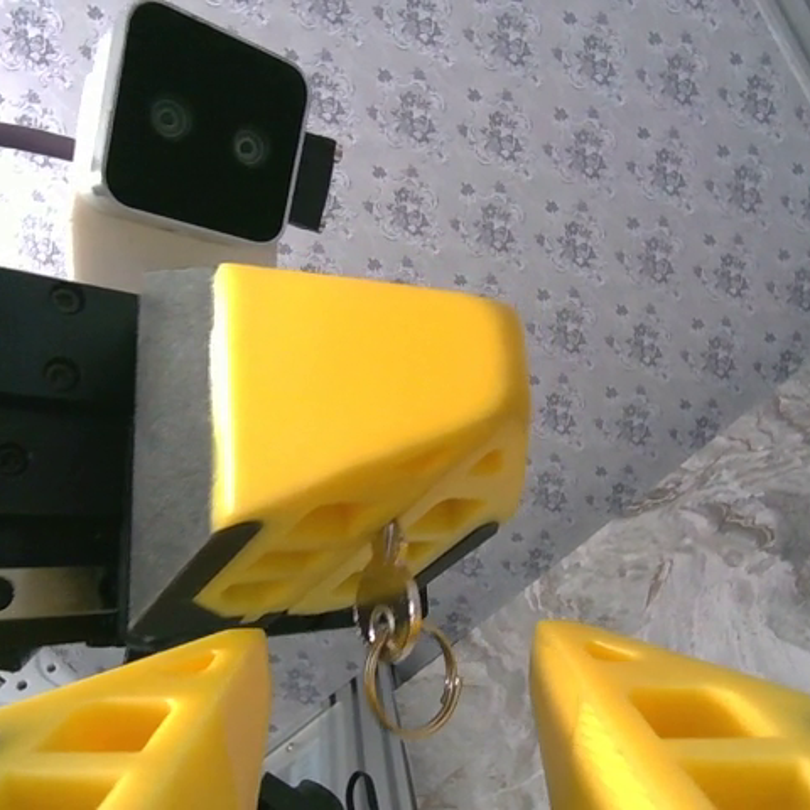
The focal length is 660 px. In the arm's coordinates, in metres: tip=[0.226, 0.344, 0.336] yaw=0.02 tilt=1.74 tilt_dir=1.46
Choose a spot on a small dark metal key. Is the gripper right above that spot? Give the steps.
Small dark metal key: pixel (387, 583)
Spot straight below the gripper: (399, 655)
Offset right in the picture ≈ 0.002 m
Offset up in the picture ≈ 0.010 m
Picture right, in the arm's axes = (cos(yaw), sin(yaw)) = (cos(0.02), sin(0.02)) = (1.000, 0.020)
Picture up, in the arm's axes = (-sin(yaw), cos(yaw)) = (-0.020, 1.000)
Move = offset right × picture right + offset up × picture up = 0.002 × (1.000, 0.020) + 0.010 × (-0.020, 1.000) = (0.002, 0.010) m
Target = tip + move = (0.226, 0.344) + (0.002, 0.010) = (0.228, 0.354) m
Length of the move = √(0.002² + 0.010²) = 0.010 m
Lined up (within 0.02 m)? 0.010 < 0.02, so yes
